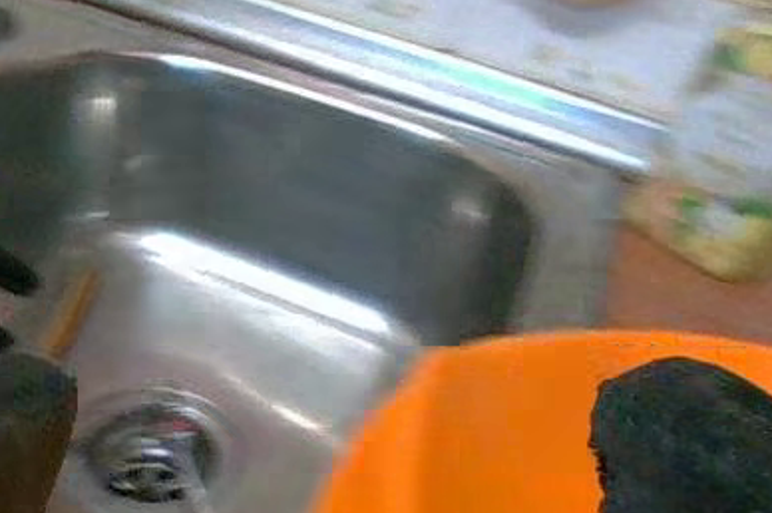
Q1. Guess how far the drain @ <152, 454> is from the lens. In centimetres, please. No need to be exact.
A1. About 48 cm.

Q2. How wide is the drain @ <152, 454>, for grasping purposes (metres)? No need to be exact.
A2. About 0.08 m.

